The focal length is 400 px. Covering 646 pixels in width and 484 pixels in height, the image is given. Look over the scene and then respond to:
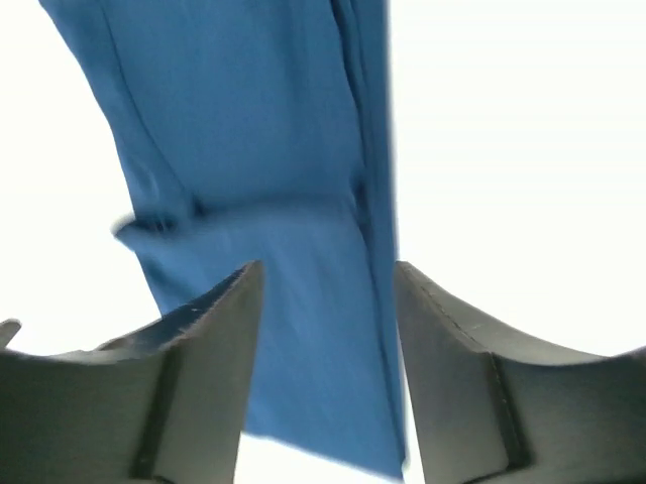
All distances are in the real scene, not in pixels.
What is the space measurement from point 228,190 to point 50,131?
0.240m

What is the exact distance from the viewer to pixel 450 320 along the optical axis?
88mm

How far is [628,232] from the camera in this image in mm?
195

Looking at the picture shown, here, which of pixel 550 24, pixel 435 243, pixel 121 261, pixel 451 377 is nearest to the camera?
pixel 451 377

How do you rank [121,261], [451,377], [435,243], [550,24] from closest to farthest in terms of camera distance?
[451,377] < [550,24] < [435,243] < [121,261]

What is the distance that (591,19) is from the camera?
185 mm

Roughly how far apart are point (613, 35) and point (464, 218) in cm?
10.9

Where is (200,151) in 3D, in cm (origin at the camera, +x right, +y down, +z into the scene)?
(-9.5, -7.0, 29.4)

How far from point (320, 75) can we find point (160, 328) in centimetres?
19.4

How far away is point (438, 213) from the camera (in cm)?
23.7

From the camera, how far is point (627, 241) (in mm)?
196

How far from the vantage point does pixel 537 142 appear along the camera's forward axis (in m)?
0.207

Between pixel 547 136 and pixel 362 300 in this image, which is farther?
pixel 362 300

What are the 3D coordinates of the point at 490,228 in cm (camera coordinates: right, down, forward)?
(9.3, -0.9, 22.5)

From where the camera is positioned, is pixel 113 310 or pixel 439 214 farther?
pixel 113 310

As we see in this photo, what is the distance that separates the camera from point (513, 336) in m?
0.079

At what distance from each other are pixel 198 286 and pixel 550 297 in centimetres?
25.9

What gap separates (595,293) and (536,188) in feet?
0.210

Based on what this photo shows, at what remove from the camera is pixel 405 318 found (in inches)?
4.80

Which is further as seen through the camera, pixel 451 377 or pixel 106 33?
pixel 106 33

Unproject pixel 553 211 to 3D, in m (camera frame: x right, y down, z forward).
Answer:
(0.120, -0.018, 0.209)

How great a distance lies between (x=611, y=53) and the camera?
186mm

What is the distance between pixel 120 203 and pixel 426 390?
0.353 meters
